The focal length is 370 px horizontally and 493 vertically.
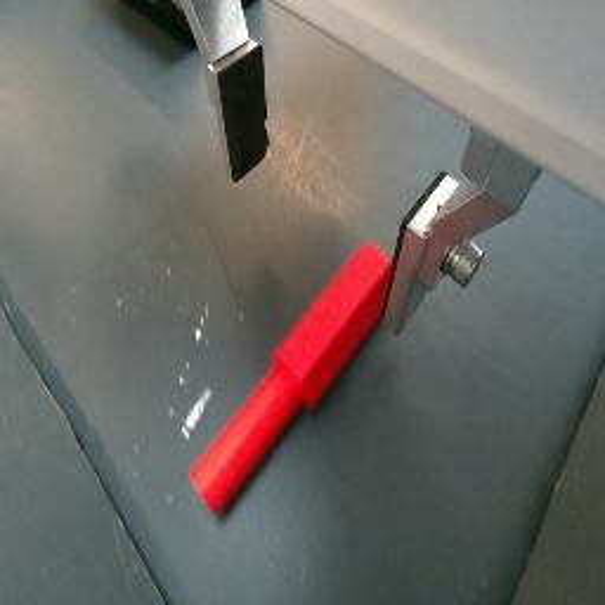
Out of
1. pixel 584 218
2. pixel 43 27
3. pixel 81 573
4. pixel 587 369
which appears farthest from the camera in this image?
pixel 43 27

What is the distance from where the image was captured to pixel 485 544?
0.421 feet

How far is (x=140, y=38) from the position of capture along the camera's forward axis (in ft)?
0.89

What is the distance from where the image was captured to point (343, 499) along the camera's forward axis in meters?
0.14

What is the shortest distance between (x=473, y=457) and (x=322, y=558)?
0.210 ft

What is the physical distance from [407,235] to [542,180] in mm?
131

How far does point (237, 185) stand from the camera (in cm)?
20.4

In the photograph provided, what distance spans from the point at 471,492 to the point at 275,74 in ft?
0.70

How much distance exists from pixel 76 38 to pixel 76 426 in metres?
0.24

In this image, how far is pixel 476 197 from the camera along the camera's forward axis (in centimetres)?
9.3

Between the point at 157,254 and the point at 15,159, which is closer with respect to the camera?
the point at 157,254

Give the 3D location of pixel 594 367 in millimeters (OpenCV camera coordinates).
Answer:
(123, 20, 151)

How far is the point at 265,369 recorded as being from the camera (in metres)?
0.16

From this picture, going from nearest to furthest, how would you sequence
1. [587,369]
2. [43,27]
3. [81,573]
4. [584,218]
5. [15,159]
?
[81,573] < [587,369] < [584,218] < [15,159] < [43,27]

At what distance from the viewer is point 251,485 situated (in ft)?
0.46

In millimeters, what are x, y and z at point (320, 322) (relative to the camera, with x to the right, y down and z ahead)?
(10, 6, 145)

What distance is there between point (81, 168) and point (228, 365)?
0.14 m

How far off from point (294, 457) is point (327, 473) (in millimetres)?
14

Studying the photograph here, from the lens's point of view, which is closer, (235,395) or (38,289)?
(235,395)

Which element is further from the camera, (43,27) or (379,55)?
(43,27)

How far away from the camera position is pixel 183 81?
24.6cm

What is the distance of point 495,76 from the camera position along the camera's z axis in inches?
2.38

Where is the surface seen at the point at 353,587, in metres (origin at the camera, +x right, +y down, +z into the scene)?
(0.020, 0.074, 0.126)
